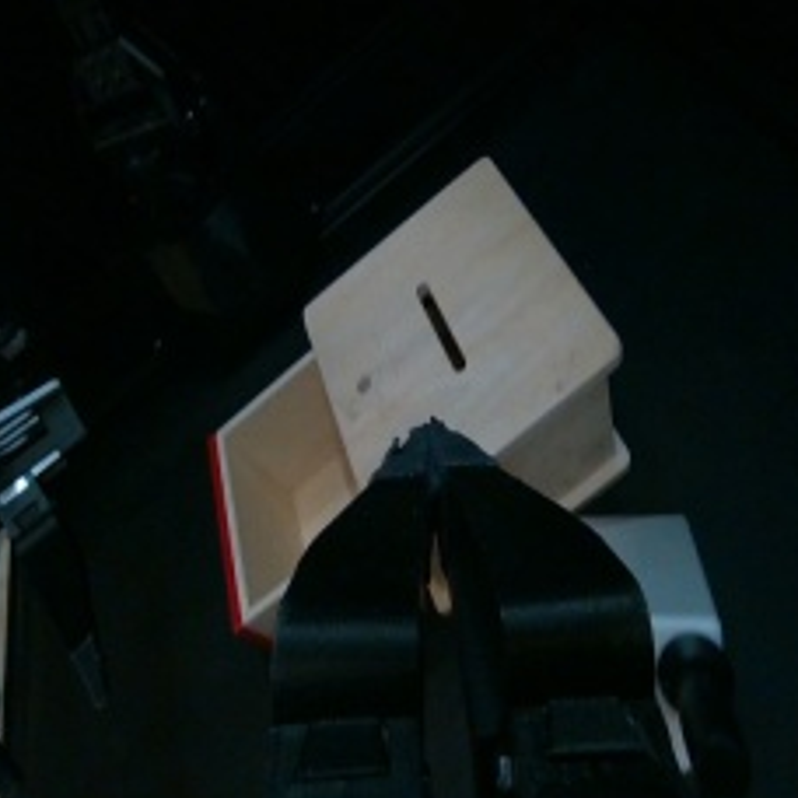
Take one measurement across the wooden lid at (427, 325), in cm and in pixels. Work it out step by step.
True size ≈ 14.1 cm
Edge pixels: (373, 252), (511, 438)
Apparent size = √((511 − 373)² + (438 − 252)²) = 232 px
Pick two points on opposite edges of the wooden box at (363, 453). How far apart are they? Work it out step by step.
True size ≈ 24.4 cm
Edge pixels: (225, 554), (582, 295)
Apparent size = √((582 − 225)² + (554 − 295)²) = 441 px
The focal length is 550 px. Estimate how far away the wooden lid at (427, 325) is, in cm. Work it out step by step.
Distance from the camera = focal length × true size / apparent size = 550 × 14.1 / 232 = 33.4 cm
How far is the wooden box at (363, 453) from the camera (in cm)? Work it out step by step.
Distance from the camera = focal length × true size / apparent size = 550 × 24.4 / 441 = 30.4 cm
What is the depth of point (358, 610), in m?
0.075
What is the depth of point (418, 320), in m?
0.337
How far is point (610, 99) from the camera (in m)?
0.494
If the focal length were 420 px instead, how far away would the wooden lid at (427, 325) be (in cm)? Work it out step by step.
Distance from the camera = focal length × true size / apparent size = 420 × 14.1 / 232 = 25.5 cm
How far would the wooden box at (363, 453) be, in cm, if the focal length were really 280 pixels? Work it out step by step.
Distance from the camera = focal length × true size / apparent size = 280 × 24.4 / 441 = 15.5 cm
